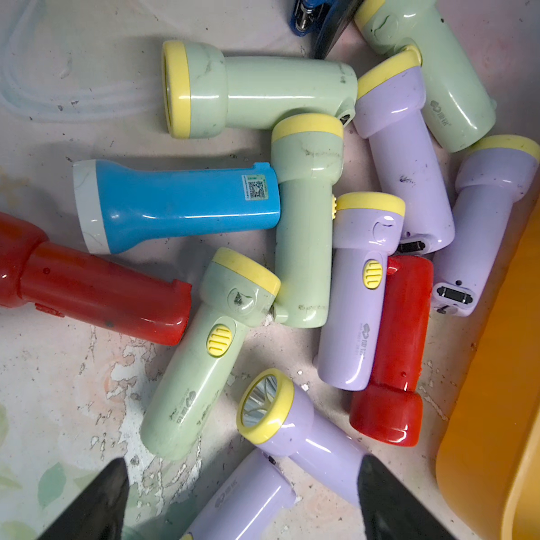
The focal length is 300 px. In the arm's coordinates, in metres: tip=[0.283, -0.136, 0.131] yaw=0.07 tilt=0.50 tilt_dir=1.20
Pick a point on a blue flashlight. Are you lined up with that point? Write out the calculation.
Blue flashlight: pixel (175, 205)
Spot straight below the gripper: (209, 376)
Gap right in the picture ≈ -0.020 m
Gap up in the picture ≈ 0.093 m
Picture right, in the arm's axes = (cos(yaw), sin(yaw)) = (cos(0.07), sin(0.07)) = (0.998, 0.070)
Picture up, in the arm's axes = (-sin(yaw), cos(yaw)) = (-0.070, 0.998)
Move = gap right × picture right + gap up × picture up = -0.020 × (0.998, 0.070) + 0.093 × (-0.070, 0.998) = (-0.026, 0.091) m
New position = tip + move = (0.283, -0.136) + (-0.026, 0.091) = (0.257, -0.045) m
Distance to move = √((-0.026)² + 0.091²) = 0.095 m
Lined up (within 0.02 m)? 0.095 ≥ 0.02, so no
